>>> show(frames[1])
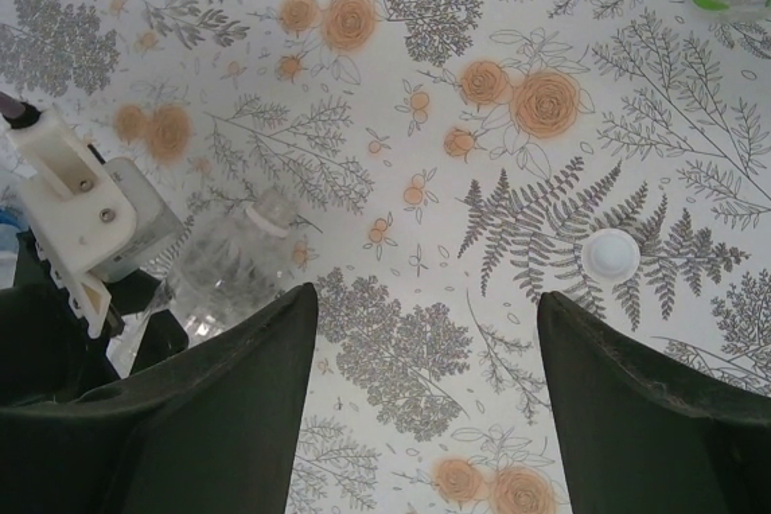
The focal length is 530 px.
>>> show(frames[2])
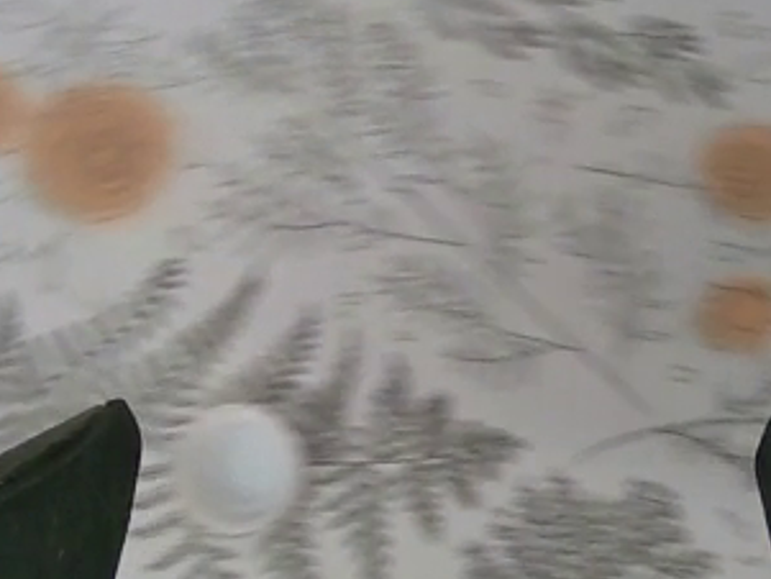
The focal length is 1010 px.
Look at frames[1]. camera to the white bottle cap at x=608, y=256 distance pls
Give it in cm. Approximately 29.6 centimetres
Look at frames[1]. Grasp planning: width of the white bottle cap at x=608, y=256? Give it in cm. Approximately 3.1 centimetres
